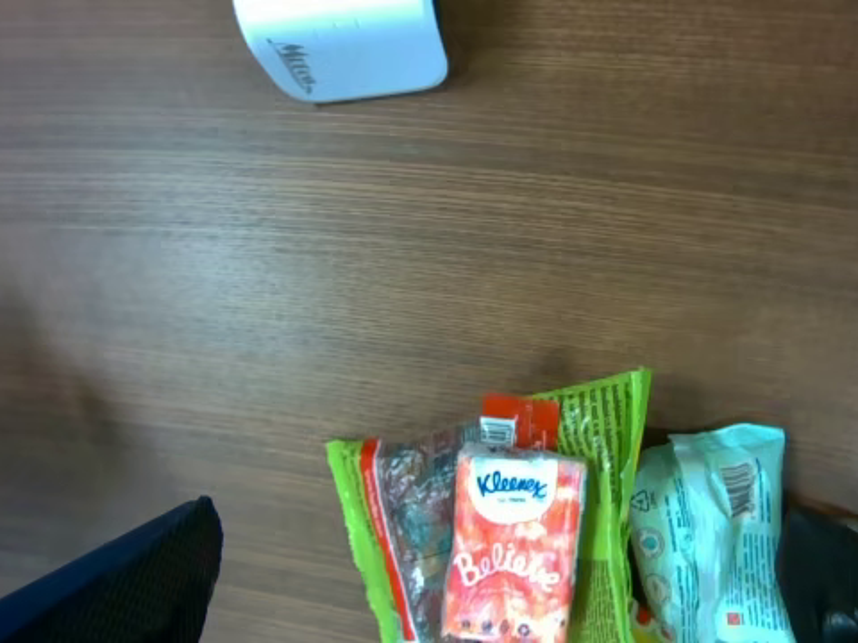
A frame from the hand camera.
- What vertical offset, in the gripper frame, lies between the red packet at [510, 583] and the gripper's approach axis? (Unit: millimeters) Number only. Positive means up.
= -112
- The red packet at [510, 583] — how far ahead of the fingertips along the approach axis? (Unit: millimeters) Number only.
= 87
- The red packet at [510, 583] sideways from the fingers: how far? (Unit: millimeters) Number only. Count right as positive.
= 4
